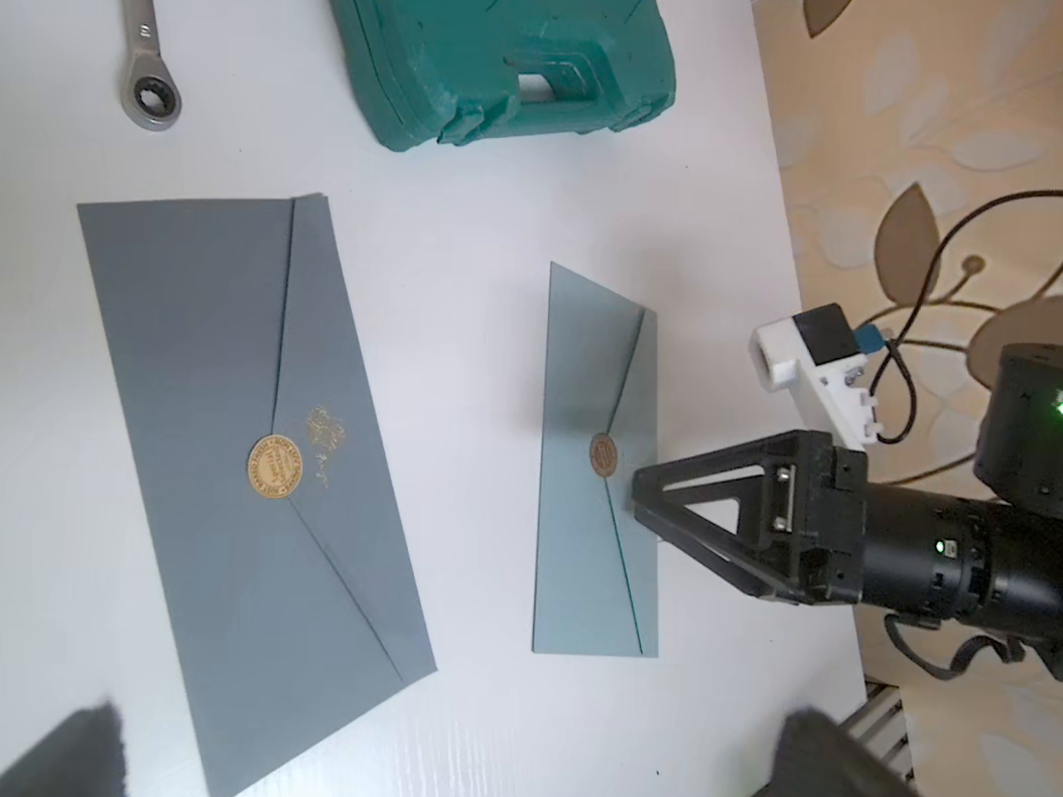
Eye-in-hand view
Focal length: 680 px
If the hand sits mid-frame, which side of it, right or left, has less room to spare because of the envelope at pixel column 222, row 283?
(A) left
(B) right
Answer: (A)
Would the envelope survive a crop that discards the right half of the image?
(A) no
(B) yes
Answer: (B)
Which half of the photo could you skip when looking for the round gold seal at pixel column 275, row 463, left or right?
(A) left
(B) right
Answer: (B)
